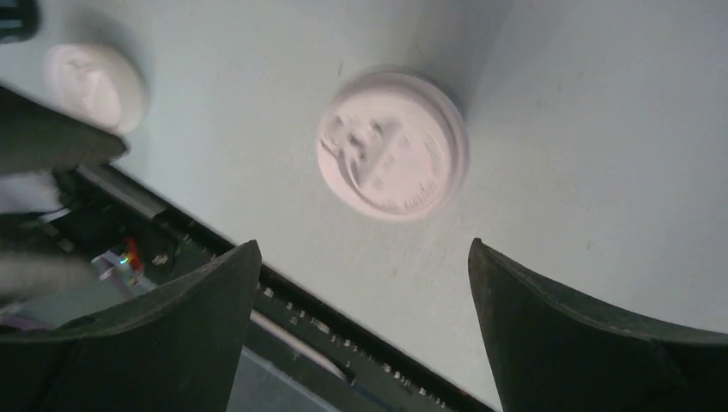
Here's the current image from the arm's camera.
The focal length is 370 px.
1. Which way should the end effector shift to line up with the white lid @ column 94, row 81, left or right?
Left for the white lid @ column 94, row 81.
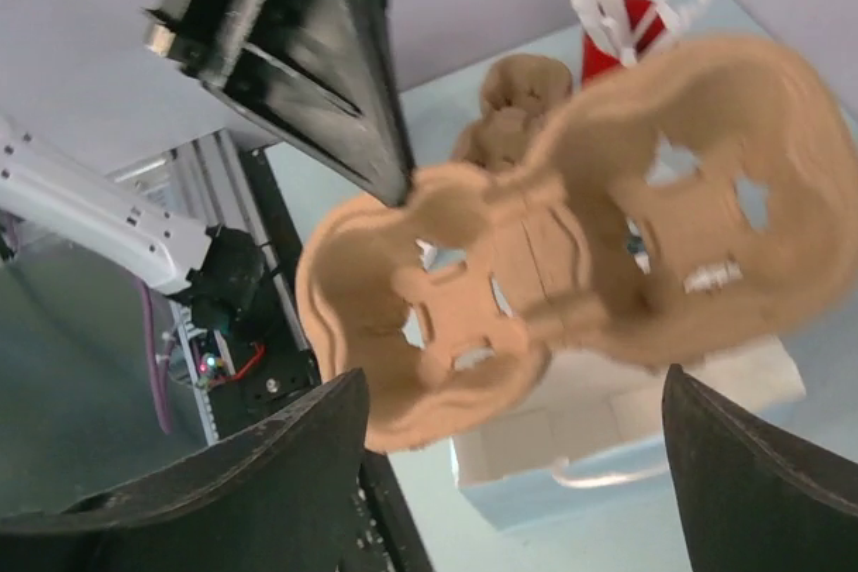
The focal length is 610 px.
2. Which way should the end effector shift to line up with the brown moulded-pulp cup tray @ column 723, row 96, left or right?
Right for the brown moulded-pulp cup tray @ column 723, row 96.
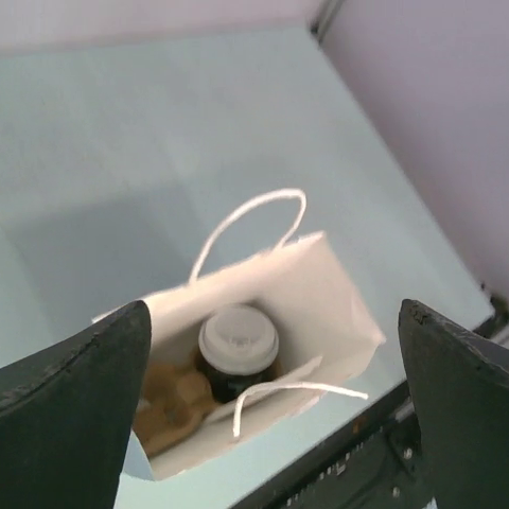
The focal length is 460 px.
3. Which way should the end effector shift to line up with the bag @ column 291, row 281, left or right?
Right for the bag @ column 291, row 281.
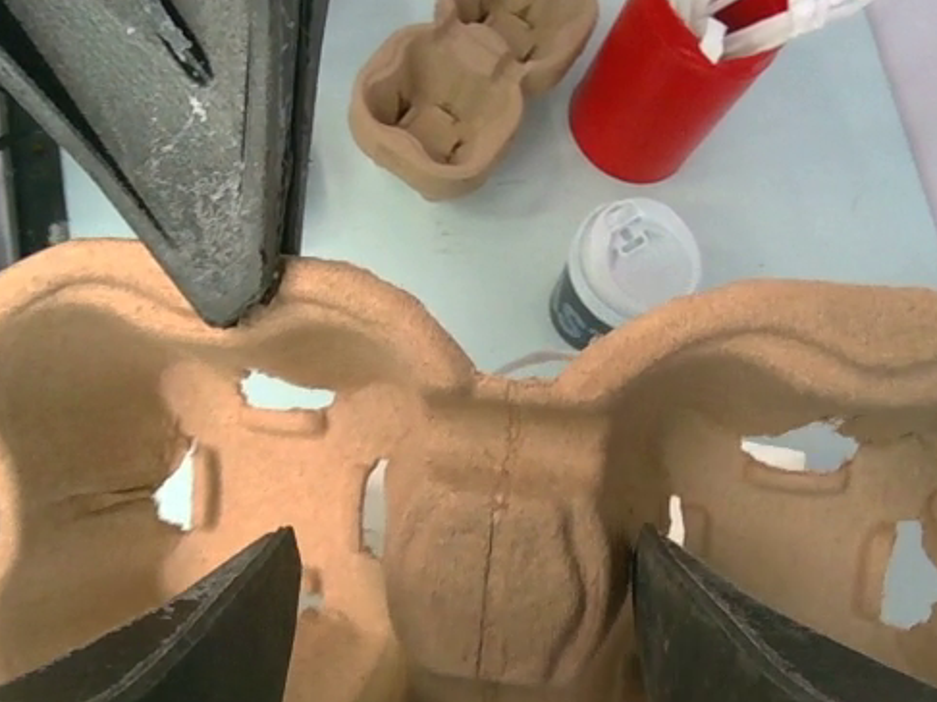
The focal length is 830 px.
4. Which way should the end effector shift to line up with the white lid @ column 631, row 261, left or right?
Right for the white lid @ column 631, row 261.
